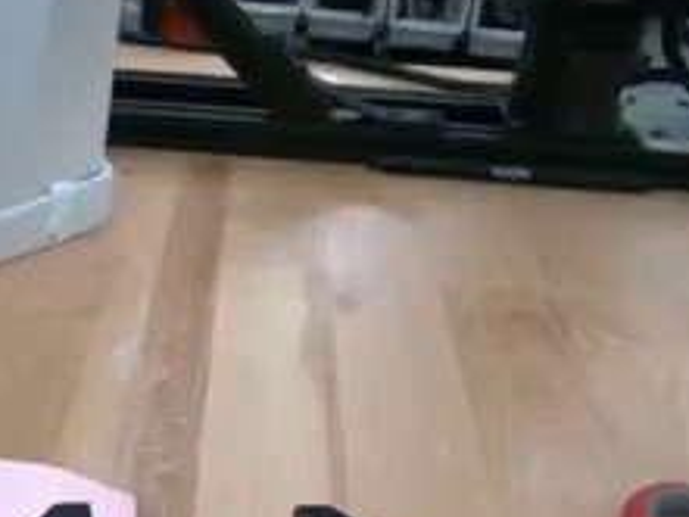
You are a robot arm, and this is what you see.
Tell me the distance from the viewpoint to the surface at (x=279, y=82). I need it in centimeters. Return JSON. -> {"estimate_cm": 54.0}
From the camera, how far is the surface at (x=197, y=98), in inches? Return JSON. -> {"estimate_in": 23.0}
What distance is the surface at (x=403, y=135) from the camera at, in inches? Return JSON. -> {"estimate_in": 21.9}
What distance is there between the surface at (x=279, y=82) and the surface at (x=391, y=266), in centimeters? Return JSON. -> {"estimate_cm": 13.4}
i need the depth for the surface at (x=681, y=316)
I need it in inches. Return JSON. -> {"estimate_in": 17.9}
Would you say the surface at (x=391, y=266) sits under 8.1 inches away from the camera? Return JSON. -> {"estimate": false}
